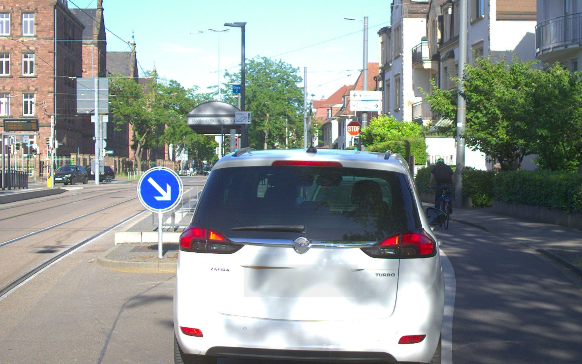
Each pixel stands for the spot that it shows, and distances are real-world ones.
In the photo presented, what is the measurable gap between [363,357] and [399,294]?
45cm

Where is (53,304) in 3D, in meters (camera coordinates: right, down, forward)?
(-2.56, 1.36, 11.28)

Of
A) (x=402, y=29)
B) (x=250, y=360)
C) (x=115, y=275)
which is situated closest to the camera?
(x=250, y=360)

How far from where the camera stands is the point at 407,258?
21.4ft

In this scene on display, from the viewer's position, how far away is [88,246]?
62.5ft

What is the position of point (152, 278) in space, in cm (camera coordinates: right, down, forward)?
(-181, 131, 1373)

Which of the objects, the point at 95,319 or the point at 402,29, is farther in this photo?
the point at 402,29

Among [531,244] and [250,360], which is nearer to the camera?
[250,360]

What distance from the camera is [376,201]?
21.1 feet

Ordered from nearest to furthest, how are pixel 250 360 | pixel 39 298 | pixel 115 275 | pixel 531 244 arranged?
pixel 250 360 → pixel 39 298 → pixel 115 275 → pixel 531 244

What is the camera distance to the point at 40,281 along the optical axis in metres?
13.4

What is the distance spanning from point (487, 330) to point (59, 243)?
37.6ft

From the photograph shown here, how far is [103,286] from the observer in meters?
13.0

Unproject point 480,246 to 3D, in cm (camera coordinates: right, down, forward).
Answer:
(374, 131, 2028)

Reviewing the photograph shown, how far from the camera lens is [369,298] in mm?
6392

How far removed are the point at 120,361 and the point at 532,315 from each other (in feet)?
16.1

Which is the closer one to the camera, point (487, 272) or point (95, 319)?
point (95, 319)

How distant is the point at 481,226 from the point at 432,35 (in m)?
41.8

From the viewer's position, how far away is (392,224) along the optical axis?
6.39 meters

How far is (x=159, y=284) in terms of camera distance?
42.4ft

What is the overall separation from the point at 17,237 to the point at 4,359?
43.7ft

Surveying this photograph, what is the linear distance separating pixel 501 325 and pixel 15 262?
28.1ft

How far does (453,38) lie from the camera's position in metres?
62.5
